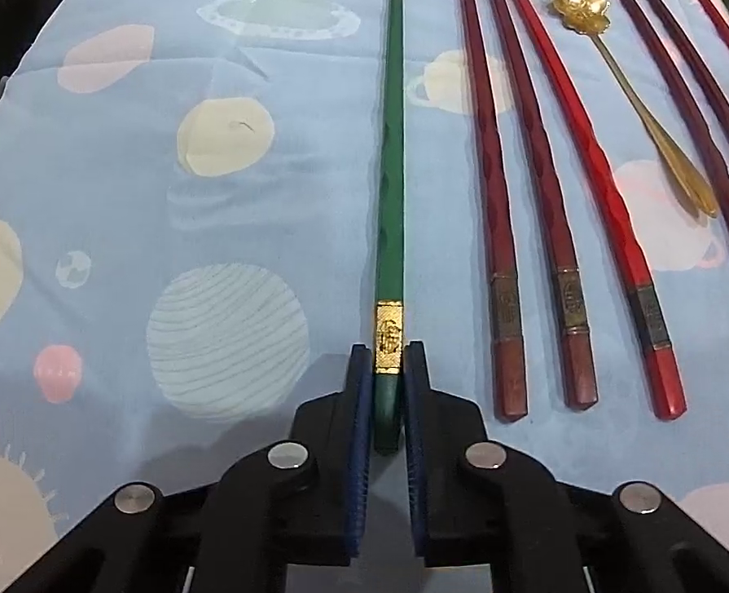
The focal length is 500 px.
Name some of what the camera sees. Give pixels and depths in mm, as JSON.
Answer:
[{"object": "gold flower spoon", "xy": [581, 5], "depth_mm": 170}, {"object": "blue dotted tablecloth", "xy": [239, 205], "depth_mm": 150}]

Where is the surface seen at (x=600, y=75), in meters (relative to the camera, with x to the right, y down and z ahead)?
(0.092, -0.083, 0.164)

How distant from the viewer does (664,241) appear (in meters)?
0.139

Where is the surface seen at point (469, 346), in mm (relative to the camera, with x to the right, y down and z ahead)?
(28, 14, 132)

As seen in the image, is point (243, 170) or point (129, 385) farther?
point (243, 170)

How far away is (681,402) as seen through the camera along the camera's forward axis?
119 mm

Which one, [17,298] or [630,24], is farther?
[630,24]

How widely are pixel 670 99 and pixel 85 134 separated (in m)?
0.231

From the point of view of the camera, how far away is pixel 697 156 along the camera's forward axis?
0.150 m

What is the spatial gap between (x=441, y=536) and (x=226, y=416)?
0.248 ft

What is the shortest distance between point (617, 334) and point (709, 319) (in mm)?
35

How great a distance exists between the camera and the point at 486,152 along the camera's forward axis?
0.497 ft

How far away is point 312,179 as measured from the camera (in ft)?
0.499

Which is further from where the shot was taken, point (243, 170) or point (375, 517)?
point (243, 170)

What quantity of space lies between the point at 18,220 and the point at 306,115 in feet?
0.381

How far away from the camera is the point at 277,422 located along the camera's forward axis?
12.8cm

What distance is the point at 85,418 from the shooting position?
0.129 m

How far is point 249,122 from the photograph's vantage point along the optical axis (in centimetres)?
16.1
